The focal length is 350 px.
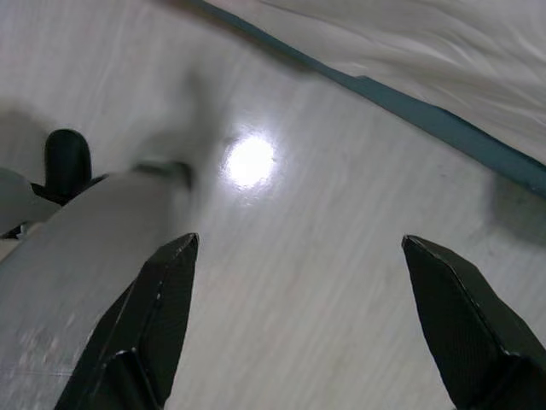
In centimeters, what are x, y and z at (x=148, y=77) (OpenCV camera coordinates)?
(-20.8, -20.4, 56.9)

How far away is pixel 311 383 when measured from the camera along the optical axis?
725 millimetres

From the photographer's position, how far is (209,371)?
27.09 inches

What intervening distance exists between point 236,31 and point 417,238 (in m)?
0.556

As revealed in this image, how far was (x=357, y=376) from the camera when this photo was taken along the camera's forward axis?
0.733 metres

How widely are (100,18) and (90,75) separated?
0.090m

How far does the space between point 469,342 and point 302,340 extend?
680 millimetres

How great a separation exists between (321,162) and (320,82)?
0.465ft

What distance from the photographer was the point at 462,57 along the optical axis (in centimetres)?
25.1

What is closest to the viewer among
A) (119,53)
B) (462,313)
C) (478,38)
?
(462,313)

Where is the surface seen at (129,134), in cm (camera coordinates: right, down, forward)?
(-24.7, -11.3, 58.7)

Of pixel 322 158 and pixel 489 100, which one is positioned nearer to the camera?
pixel 489 100

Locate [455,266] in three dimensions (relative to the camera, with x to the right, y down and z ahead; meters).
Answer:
(0.044, 0.016, 0.085)

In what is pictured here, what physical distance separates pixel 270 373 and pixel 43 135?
609mm

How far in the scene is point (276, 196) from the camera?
636 millimetres

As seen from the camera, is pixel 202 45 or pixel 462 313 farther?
pixel 202 45

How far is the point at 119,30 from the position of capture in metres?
0.551

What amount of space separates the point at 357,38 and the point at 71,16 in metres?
0.487

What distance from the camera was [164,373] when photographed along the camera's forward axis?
0.078 m

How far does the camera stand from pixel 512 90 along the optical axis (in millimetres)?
264

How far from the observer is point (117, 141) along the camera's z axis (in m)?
0.587

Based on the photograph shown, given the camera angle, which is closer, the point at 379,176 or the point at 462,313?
the point at 462,313

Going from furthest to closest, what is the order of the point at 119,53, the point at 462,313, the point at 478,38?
the point at 119,53 > the point at 478,38 > the point at 462,313
